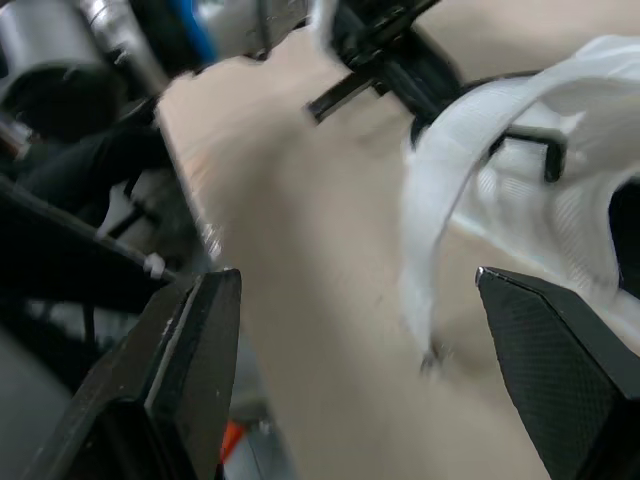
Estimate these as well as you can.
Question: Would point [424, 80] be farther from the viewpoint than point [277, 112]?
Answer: no

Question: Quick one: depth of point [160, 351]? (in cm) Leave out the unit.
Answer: 6

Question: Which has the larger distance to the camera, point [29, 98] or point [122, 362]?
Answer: point [29, 98]

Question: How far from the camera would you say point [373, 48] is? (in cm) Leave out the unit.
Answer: 23

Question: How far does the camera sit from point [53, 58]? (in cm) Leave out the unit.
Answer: 23

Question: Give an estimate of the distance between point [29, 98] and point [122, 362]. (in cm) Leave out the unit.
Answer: 25

